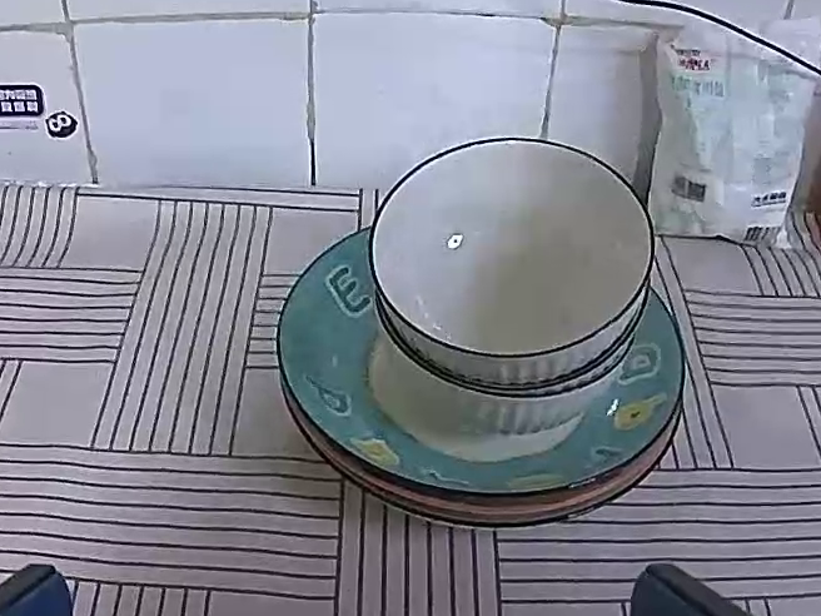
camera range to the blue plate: 47.3 cm.
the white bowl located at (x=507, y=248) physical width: 11.7 cm.
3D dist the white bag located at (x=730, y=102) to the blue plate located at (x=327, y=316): 27.5 cm.
